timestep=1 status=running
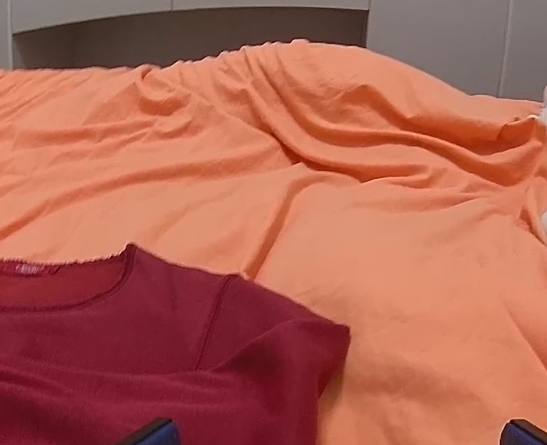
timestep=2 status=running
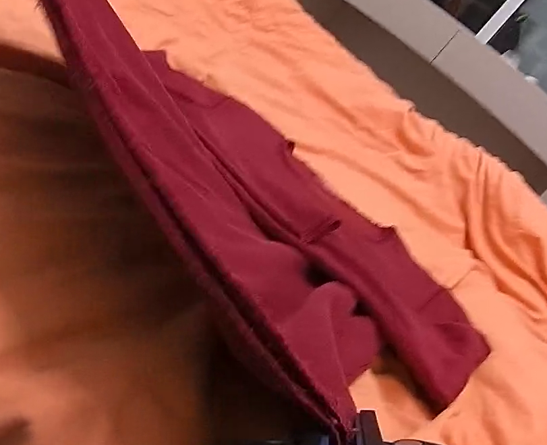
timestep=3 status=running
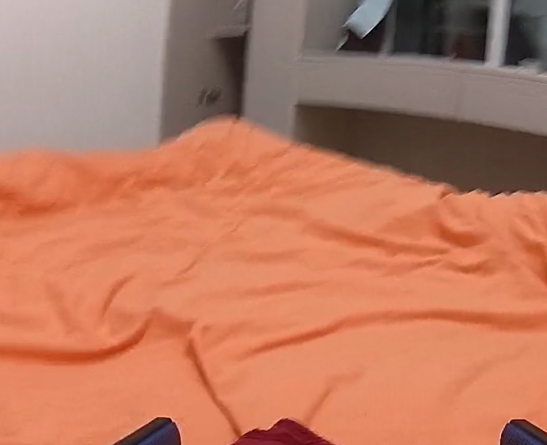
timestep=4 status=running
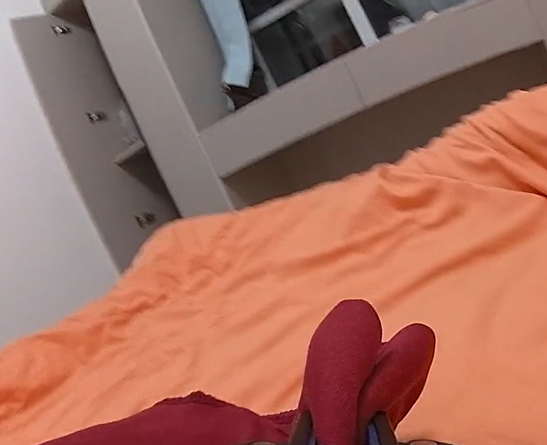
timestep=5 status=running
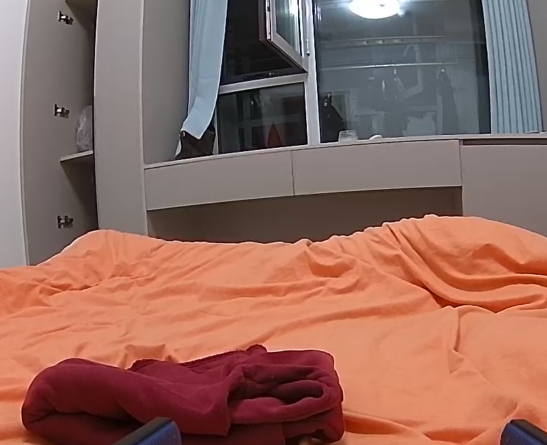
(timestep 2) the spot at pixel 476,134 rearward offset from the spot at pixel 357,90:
80 cm
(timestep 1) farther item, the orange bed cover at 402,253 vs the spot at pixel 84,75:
The spot at pixel 84,75
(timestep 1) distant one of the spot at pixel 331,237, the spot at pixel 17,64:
The spot at pixel 17,64
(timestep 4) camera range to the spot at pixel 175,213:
260 cm
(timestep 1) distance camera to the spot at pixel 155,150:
72 cm
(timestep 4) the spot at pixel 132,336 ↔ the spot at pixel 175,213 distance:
156 cm
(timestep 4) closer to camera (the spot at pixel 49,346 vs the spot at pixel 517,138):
The spot at pixel 517,138
